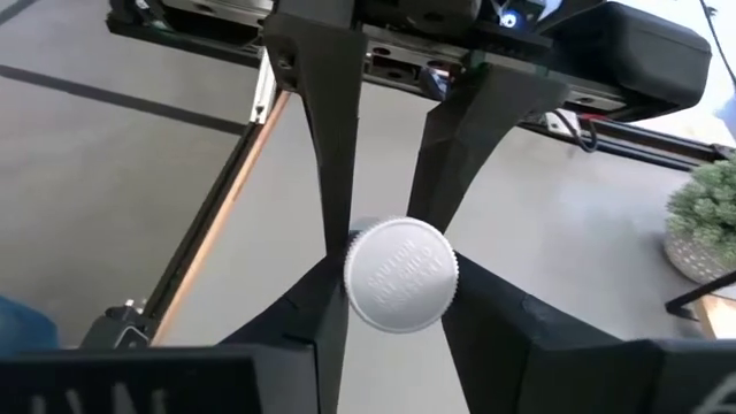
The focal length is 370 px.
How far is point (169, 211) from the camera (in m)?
1.30
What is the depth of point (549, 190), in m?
0.50
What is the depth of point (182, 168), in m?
1.40
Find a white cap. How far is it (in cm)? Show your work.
Position in the image: (403, 262)
Opposite edges: (387, 219), (415, 330)
Span in pixels = sqrt((415 - 387)**2 + (330 - 219)**2) = 114 px
Real span ~ 2.6 cm
Distance from the camera = focal length * real span / span in pixels = 370 * 2.6 / 114 = 8.4 cm
